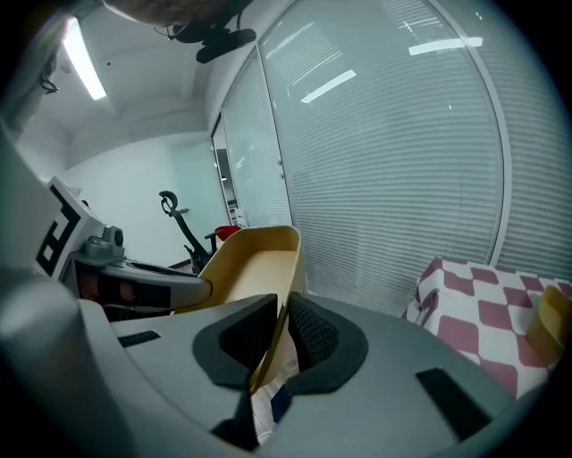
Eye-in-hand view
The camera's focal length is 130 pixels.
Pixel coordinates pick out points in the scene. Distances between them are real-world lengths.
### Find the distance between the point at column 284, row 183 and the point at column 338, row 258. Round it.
About 59 centimeters.

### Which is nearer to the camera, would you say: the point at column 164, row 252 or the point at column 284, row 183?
The point at column 284, row 183.

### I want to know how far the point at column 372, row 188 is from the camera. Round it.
About 49 centimeters.

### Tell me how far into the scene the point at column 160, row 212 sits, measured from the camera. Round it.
About 181 centimeters.

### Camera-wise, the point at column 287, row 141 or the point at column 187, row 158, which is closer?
The point at column 287, row 141.

